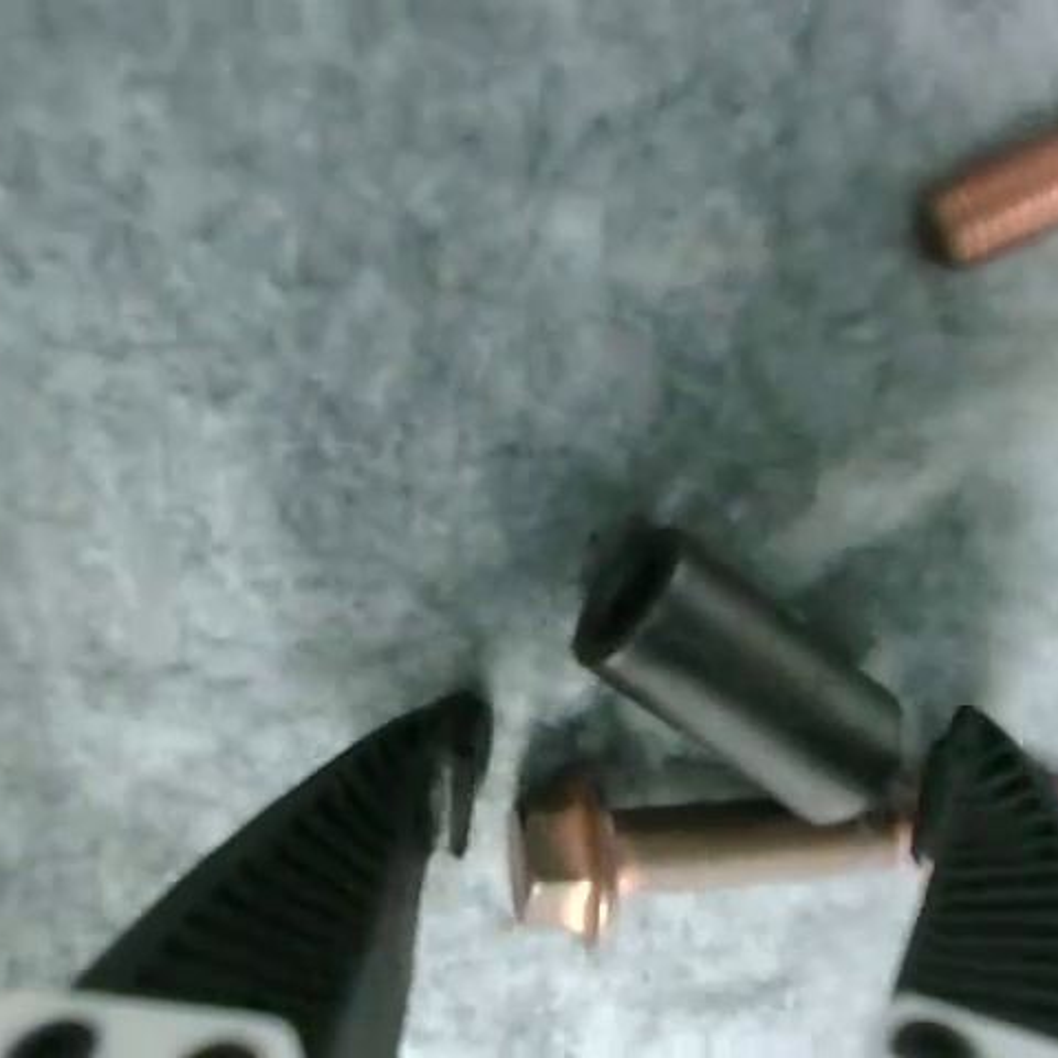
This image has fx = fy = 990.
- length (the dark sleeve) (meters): 0.04
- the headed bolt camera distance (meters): 0.11
